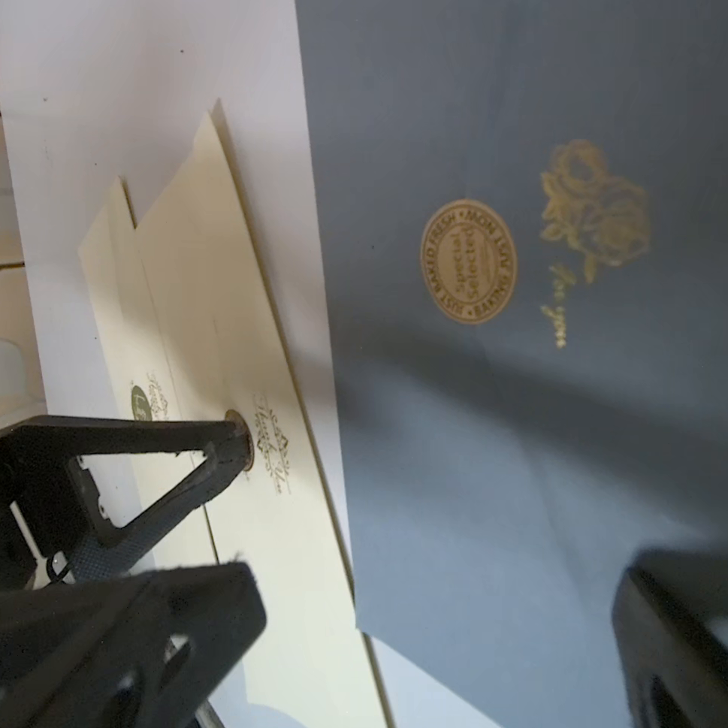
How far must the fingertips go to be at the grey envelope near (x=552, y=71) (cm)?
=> 9.7
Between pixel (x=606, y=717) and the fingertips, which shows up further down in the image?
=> pixel (x=606, y=717)
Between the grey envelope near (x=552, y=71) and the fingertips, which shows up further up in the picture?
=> the grey envelope near (x=552, y=71)
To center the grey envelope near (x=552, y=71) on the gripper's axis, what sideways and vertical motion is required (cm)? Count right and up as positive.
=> [2.9, 8.4]
